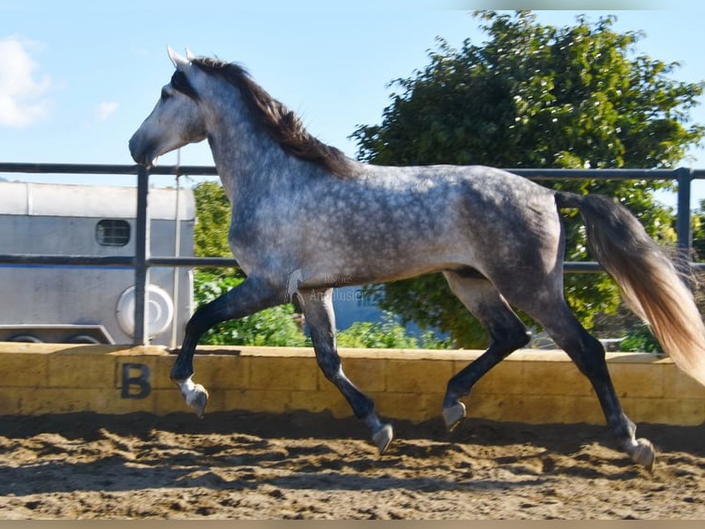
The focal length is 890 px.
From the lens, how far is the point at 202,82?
5.21m

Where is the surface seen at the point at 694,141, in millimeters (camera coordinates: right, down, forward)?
(3688, -1332, 9650)

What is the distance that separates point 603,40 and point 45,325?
7328 millimetres

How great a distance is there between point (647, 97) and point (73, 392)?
6759 millimetres

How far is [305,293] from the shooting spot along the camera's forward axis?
4984mm

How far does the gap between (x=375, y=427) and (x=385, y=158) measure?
4498mm

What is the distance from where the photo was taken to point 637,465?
4649 mm

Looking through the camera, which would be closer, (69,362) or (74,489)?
(74,489)

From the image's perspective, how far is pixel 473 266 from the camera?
472cm

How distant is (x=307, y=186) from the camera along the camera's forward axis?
4.86 meters

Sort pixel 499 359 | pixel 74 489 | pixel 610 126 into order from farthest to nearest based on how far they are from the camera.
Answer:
pixel 610 126, pixel 499 359, pixel 74 489

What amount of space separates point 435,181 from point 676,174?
1.60 m

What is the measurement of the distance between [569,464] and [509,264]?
1103mm

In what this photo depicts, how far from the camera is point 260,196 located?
4.91m

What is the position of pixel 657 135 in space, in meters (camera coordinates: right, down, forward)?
(3.17, -1.34, 9.27)

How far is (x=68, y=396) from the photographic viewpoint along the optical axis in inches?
219

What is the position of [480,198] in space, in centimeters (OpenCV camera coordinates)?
(67, -34, 467)

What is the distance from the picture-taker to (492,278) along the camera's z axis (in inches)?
183

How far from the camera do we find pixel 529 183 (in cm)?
481

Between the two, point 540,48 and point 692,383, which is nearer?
point 692,383

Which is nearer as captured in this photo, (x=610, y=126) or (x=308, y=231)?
(x=308, y=231)

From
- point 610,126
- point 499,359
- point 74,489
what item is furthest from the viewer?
point 610,126

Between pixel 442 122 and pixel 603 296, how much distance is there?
89.6 inches
